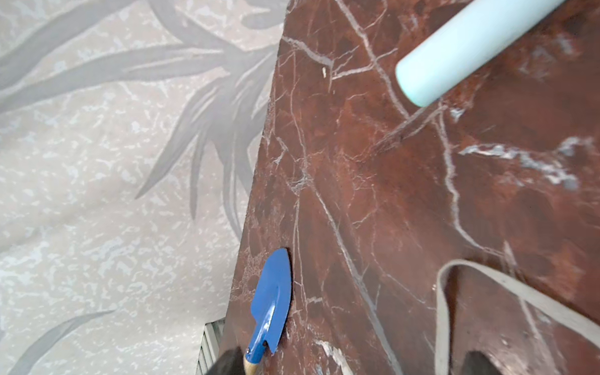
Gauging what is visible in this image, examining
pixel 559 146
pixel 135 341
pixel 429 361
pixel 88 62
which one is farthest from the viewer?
pixel 135 341

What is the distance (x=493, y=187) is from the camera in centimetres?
15.1

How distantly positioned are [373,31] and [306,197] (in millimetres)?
142

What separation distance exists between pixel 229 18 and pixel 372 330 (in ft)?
1.099

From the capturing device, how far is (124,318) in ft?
1.677

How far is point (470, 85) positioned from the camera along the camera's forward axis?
161 mm

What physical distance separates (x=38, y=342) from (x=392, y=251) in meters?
0.477

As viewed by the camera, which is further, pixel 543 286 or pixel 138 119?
pixel 138 119

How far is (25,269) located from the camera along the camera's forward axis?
0.430 metres

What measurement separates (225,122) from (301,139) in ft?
0.523

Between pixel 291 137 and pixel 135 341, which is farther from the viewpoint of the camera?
pixel 135 341

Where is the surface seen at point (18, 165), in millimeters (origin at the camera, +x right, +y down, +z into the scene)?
(-273, -23, 380)

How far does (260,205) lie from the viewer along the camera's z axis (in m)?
0.395

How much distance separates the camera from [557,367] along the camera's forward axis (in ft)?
0.420

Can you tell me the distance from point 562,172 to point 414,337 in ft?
0.393

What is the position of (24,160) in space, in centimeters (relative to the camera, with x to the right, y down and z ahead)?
(-26.7, -2.7, 38.0)

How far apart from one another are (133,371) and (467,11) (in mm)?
618

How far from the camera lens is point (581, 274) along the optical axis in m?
0.120

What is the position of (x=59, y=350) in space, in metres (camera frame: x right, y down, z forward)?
(-0.299, 0.193, 0.494)

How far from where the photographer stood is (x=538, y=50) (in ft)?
0.433

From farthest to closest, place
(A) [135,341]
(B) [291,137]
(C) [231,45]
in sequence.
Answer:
(A) [135,341] → (C) [231,45] → (B) [291,137]

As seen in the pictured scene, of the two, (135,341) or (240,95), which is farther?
(135,341)

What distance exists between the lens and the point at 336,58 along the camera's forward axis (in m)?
0.266
